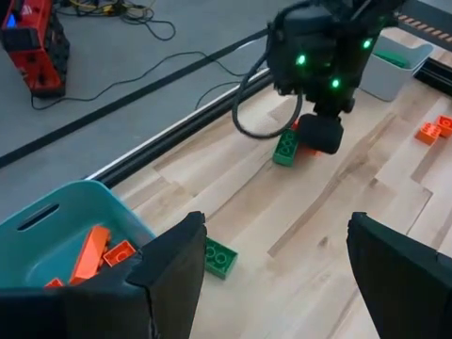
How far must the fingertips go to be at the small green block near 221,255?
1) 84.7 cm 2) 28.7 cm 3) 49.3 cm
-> 2
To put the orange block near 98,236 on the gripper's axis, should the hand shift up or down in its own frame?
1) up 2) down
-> 2
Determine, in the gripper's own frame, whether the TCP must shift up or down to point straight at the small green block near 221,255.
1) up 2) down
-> 2
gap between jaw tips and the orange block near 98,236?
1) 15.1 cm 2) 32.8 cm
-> 2
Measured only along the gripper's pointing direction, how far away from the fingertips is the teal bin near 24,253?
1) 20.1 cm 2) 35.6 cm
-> 1
